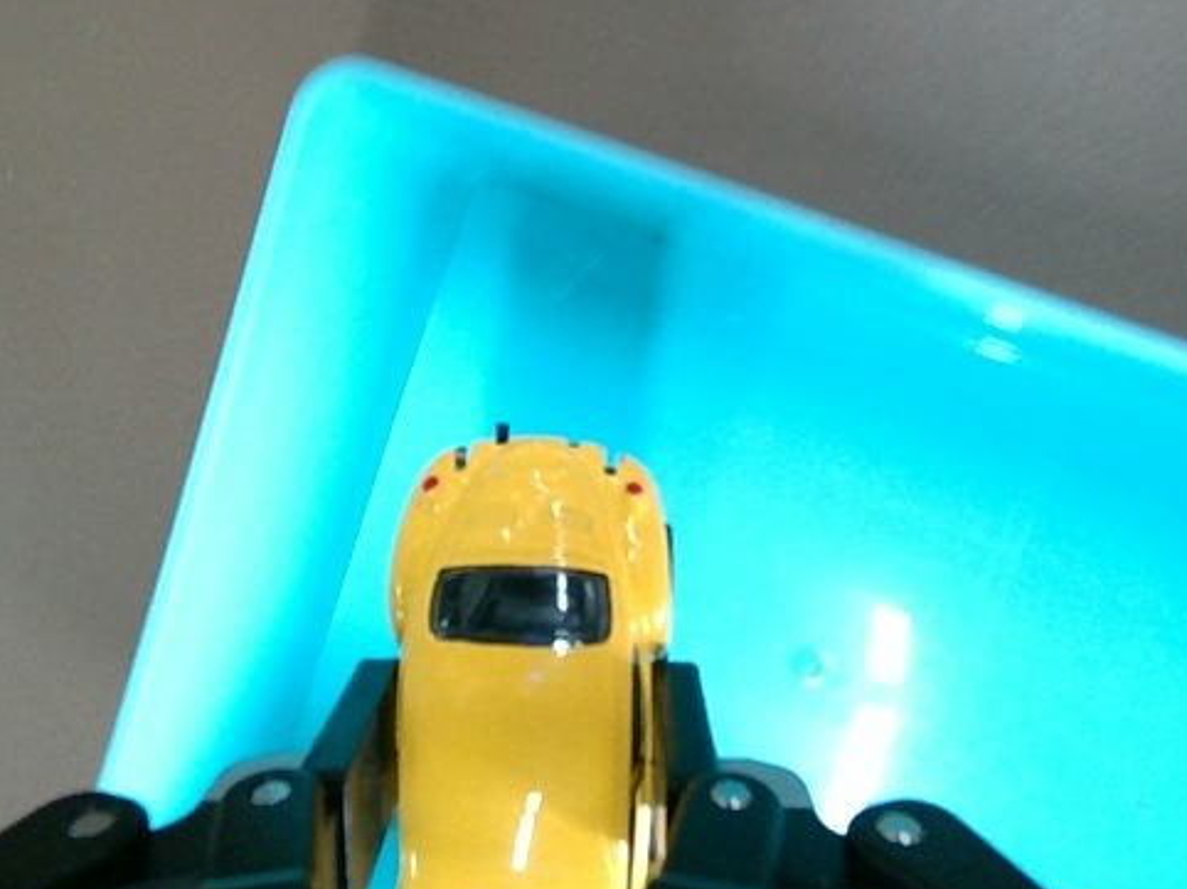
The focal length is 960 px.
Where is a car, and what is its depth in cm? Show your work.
Location: (530, 727)
Edges: (396, 694), (662, 695)
Size in pixels = sqrt((662 - 396)^2 + (695 - 694)^2) = 266 px
Actual size: about 4.0 cm
Distance = focal length * actual size / size in pixels = 960 * 4.0 / 266 = 14.4 cm
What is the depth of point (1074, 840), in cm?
28.6
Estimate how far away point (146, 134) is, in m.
0.315
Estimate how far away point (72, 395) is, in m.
0.329
